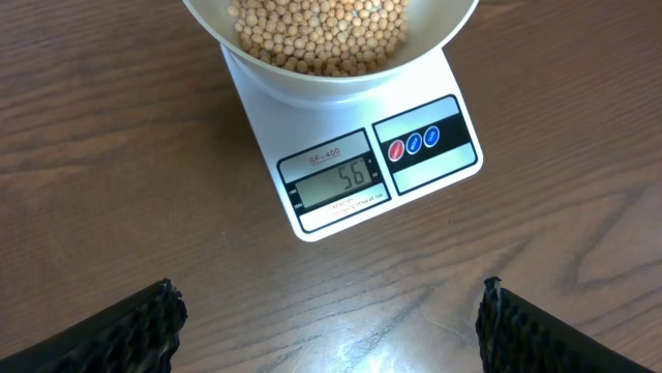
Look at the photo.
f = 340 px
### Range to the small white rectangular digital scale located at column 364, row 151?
about 245 mm

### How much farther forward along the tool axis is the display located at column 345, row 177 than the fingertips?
about 151 mm

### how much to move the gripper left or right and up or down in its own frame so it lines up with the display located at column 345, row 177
10 mm right; 29 mm down

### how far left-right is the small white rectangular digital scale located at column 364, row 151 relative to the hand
23 mm right

